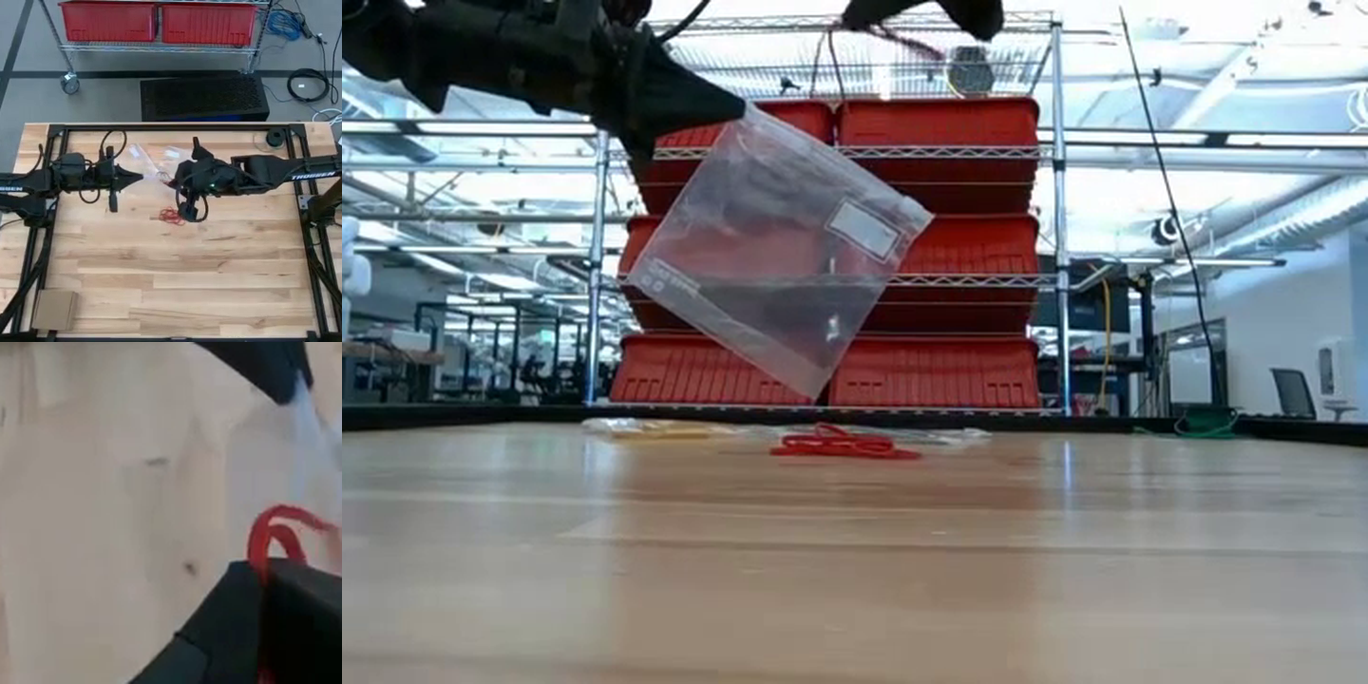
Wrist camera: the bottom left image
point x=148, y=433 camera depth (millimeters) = 475
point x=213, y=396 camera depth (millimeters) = 494
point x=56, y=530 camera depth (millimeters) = 431
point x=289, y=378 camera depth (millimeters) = 182
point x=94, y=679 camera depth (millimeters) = 376
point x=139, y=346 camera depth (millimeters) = 526
